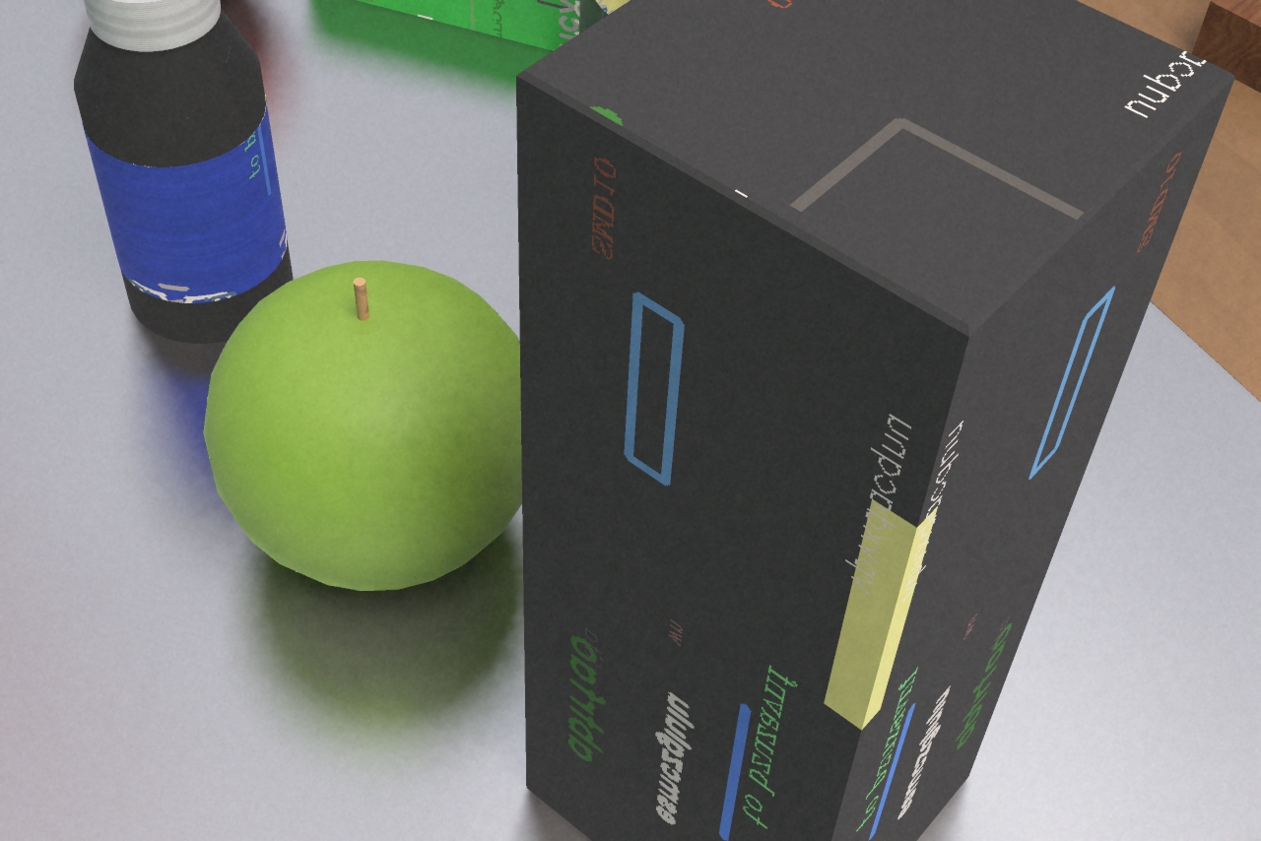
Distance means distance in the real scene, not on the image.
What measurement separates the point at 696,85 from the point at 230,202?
0.22 metres

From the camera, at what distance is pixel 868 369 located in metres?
0.20

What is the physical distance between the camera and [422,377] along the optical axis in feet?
1.14

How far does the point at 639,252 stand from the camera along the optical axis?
223mm

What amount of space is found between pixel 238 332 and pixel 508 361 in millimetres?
59

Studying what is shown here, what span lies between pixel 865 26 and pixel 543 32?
1.026 feet

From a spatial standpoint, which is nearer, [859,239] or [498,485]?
[859,239]

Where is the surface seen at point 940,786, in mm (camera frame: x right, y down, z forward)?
(63, 74, 341)

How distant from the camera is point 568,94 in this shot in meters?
0.21

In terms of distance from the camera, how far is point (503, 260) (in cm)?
46.7

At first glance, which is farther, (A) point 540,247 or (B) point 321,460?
(B) point 321,460

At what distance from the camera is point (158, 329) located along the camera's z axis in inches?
17.38

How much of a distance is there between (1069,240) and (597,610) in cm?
11.8

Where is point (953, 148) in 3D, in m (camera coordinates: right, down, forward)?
(0.040, -0.034, 0.211)

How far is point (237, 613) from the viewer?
0.39 metres

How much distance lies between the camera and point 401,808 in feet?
1.17

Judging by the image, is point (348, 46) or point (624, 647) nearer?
point (624, 647)
